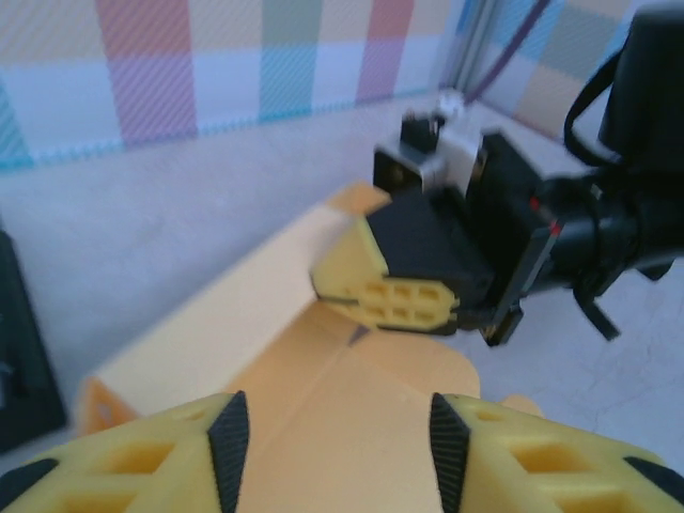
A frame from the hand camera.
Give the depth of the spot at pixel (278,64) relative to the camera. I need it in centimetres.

53.0

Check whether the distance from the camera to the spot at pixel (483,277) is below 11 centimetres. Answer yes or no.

No

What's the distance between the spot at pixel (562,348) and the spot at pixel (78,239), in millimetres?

393

